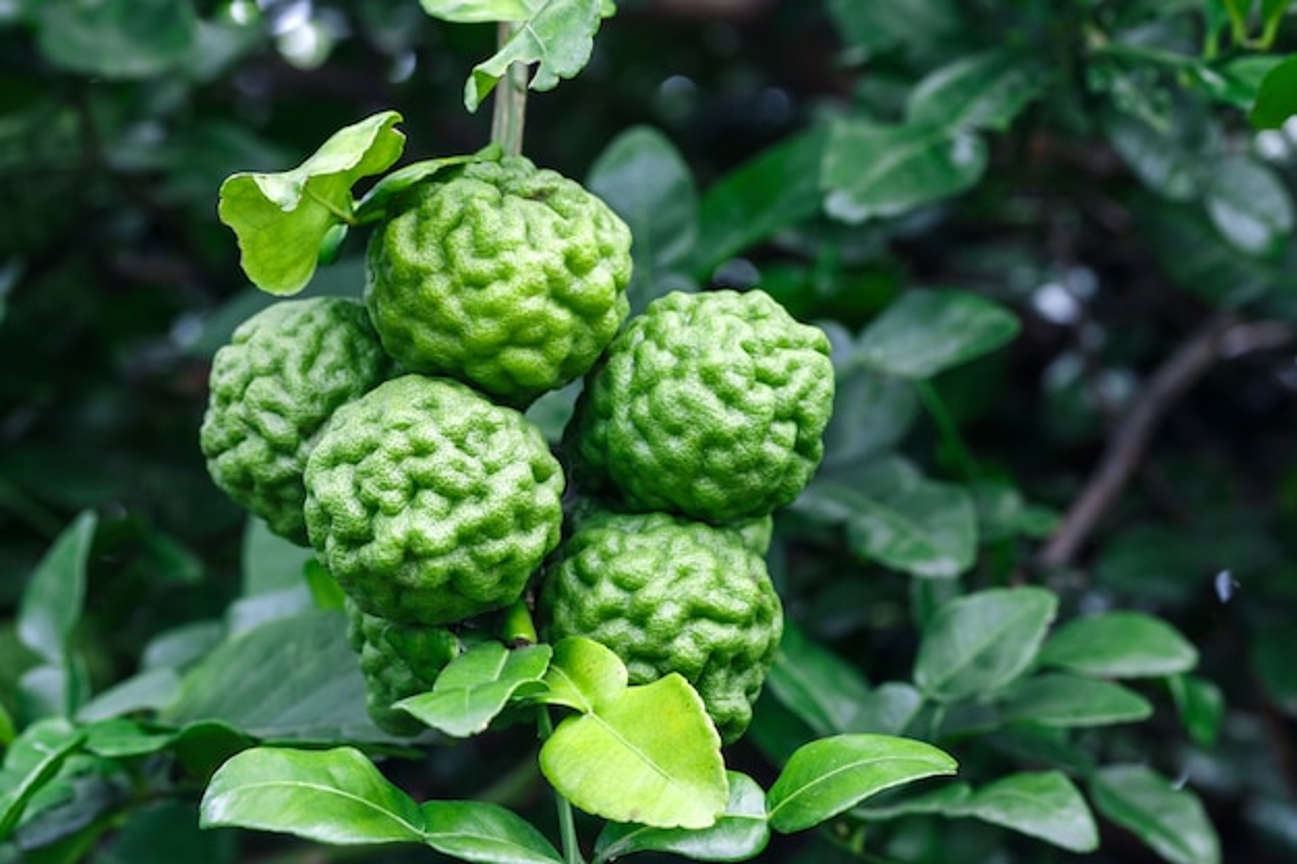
To fit around the cluster of bergamot fruit at pixel <487, 481>, the fingers should spread 0.13 meters.
The bumpy green citrus fruit at pixel <500, 278> is roughly 0.06 meters across.
Along its longest axis, the bright green leaf in foreground at pixel <311, 798> measures 0.04 meters.
The 3D distance between the bumpy green citrus fruit at pixel <500, 278> and the bright green leaf in foreground at pixel <311, 798> comes to 0.12 meters.
